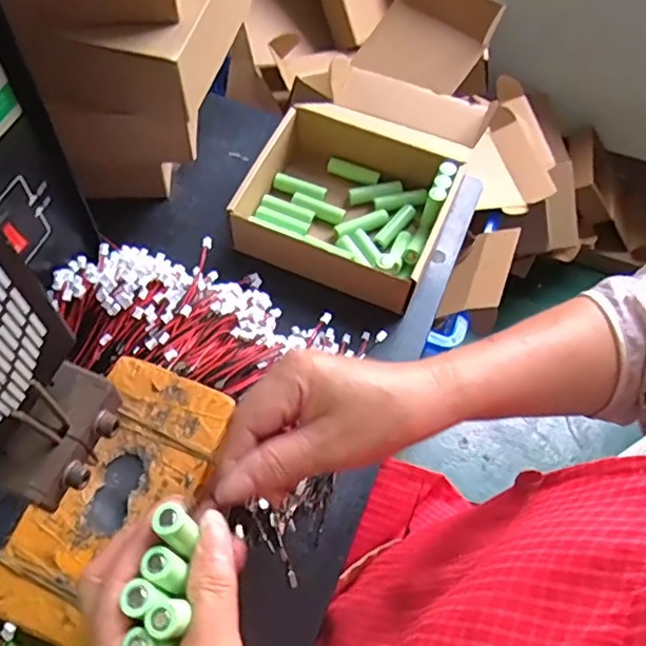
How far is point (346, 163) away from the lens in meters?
0.56

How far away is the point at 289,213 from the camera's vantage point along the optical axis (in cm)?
53.6

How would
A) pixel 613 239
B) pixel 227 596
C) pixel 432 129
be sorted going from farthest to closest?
1. pixel 613 239
2. pixel 432 129
3. pixel 227 596

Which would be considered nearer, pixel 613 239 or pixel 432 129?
pixel 432 129

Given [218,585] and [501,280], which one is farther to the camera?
[501,280]

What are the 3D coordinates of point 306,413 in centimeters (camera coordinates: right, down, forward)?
(-0.8, 4.3, 28.7)

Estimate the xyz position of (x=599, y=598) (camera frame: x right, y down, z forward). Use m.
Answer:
(0.103, 0.103, 0.227)

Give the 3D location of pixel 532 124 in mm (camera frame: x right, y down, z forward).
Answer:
(390, -369, 1151)

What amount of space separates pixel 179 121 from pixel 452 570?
0.36m

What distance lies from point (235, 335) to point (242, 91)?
30.74 inches

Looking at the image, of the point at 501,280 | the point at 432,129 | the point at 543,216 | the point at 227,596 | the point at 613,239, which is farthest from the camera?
the point at 613,239

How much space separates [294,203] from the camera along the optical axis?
544mm

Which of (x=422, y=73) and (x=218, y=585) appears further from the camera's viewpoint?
(x=422, y=73)

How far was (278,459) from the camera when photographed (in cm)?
28.1

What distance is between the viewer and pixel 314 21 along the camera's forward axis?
1.09 m

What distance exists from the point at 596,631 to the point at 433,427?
4.27 inches

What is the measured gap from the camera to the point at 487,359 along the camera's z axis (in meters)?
0.32

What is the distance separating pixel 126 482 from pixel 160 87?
276 millimetres

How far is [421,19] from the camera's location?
0.99 meters

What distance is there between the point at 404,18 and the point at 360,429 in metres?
0.92

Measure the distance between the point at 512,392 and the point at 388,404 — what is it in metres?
0.08

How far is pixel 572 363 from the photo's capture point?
340mm

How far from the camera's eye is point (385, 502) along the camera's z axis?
47.2cm
